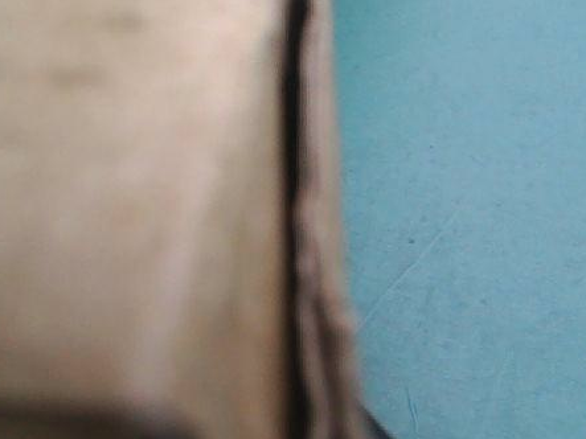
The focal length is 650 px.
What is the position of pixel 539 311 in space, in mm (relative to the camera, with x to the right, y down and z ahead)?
(79, 30, 218)

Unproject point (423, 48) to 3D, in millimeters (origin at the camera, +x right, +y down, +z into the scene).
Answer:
(51, -67, 258)

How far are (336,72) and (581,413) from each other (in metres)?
0.145

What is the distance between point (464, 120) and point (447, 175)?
23mm

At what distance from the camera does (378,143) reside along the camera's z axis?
244mm

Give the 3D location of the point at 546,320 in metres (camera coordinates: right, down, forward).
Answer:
(0.081, 0.032, 0.217)

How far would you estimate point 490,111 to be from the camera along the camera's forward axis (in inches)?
9.69

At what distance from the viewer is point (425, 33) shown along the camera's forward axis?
0.261 metres

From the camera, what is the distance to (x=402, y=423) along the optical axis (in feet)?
0.681

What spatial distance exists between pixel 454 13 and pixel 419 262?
10.6 cm

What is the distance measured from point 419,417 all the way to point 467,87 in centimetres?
12.2

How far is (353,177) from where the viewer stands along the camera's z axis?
239mm

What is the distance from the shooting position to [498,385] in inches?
8.29

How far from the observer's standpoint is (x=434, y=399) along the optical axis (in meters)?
0.210

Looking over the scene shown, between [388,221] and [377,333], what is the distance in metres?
0.040

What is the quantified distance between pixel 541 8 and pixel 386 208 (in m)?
0.105

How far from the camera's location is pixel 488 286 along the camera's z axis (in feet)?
0.729

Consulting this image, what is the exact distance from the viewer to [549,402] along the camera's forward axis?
208 millimetres
